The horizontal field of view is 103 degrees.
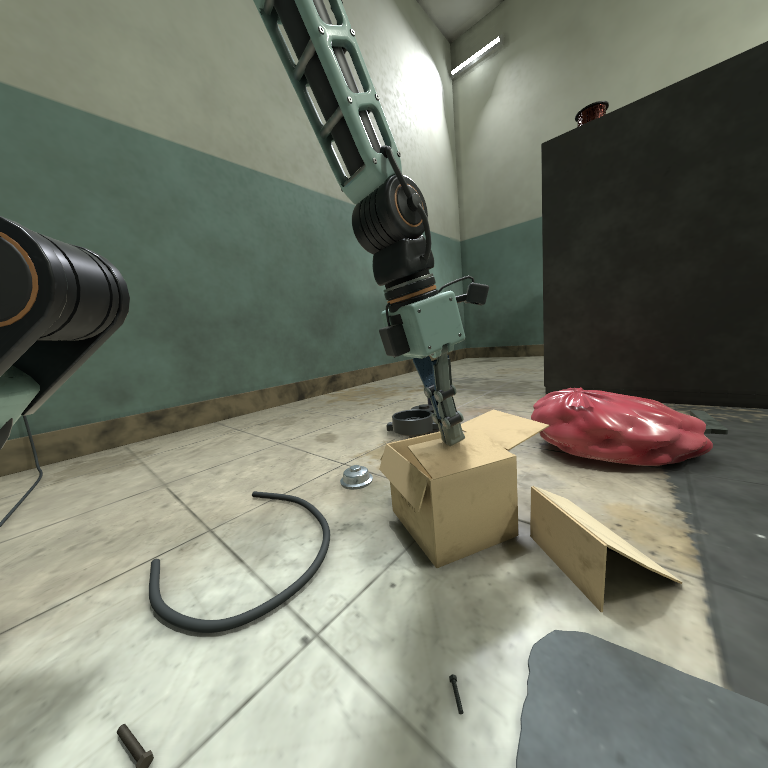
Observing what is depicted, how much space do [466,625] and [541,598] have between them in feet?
0.30

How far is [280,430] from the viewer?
107.0 cm

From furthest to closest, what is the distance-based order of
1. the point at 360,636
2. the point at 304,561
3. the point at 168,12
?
1. the point at 168,12
2. the point at 304,561
3. the point at 360,636

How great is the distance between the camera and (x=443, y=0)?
2.24m

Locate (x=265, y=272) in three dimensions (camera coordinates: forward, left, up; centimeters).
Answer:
(144.1, 56.6, 53.2)

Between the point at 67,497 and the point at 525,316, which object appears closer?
the point at 67,497

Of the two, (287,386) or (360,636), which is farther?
(287,386)

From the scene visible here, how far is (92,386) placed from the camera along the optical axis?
3.314 ft

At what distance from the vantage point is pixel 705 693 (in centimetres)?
22.9

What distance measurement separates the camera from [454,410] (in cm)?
39.8

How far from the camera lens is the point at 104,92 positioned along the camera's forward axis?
100.7 cm

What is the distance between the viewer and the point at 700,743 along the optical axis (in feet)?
0.67

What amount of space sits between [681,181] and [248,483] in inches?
55.02

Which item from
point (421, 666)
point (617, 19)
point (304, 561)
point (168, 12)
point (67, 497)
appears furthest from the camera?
point (617, 19)

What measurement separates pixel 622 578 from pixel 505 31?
3.58 metres

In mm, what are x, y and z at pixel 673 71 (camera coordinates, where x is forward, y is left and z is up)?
(1798, -1724, 1861)

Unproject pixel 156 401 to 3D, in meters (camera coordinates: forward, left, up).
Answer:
(1.142, 0.860, -0.066)

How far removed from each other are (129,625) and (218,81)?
1837 millimetres

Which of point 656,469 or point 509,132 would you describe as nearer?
point 656,469

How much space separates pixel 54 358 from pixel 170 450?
768mm

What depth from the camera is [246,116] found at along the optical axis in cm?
135.1

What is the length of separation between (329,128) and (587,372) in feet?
3.67

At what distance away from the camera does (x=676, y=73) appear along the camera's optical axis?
1.79m
